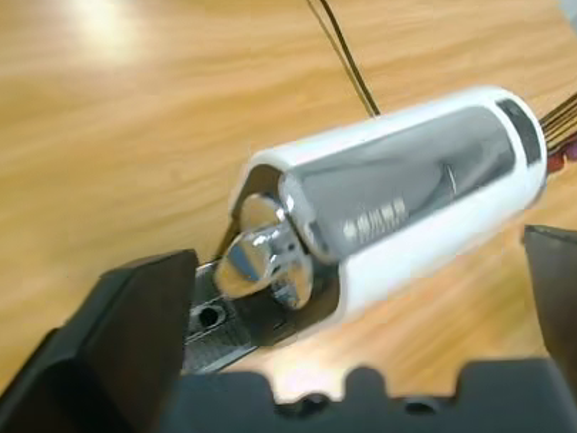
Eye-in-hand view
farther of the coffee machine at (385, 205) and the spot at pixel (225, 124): spot at pixel (225, 124)
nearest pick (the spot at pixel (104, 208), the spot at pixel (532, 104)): spot at pixel (104, 208)
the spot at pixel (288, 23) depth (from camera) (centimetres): 55.9
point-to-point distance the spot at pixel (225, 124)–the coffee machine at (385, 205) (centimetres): 28.7
